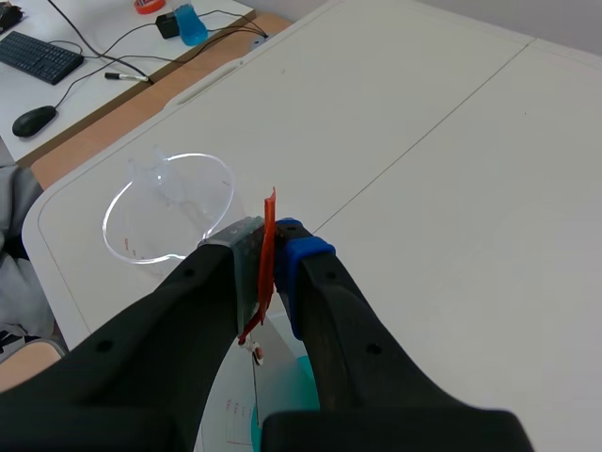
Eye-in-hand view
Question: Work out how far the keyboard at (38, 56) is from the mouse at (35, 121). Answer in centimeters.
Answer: 33.5 cm

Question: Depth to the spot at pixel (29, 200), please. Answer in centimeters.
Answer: Maybe 102.9 cm.

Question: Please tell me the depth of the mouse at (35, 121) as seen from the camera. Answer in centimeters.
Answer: I'd estimate 84.8 cm.

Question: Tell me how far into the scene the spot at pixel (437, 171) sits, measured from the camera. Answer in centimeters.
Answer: 33.0 cm, roughly.

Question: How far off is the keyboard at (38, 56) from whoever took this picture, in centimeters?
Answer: The keyboard at (38, 56) sits about 103.9 cm away.

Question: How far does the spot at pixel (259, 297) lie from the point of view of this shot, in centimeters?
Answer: About 12.1 cm.

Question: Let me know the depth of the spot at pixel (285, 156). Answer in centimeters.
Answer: It's 37.4 cm away.

